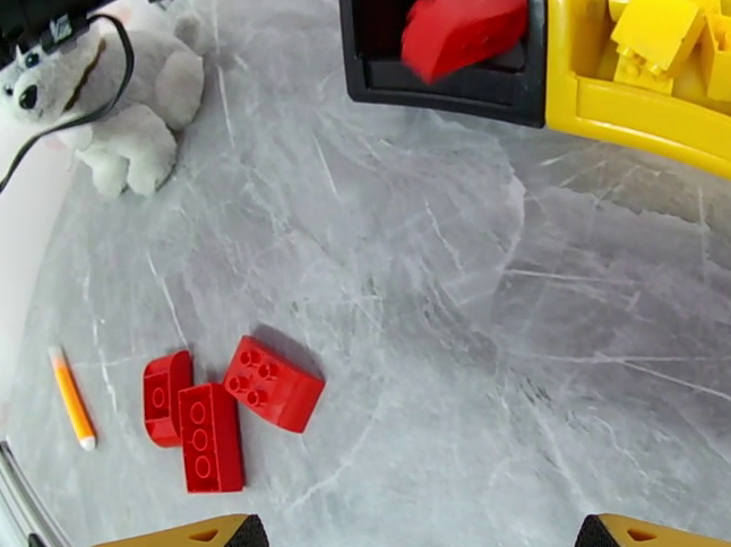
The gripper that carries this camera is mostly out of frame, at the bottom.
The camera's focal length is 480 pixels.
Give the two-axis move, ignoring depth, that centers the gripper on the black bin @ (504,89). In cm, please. right by 4 cm; up by 8 cm
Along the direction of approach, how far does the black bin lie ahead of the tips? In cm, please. approximately 18 cm
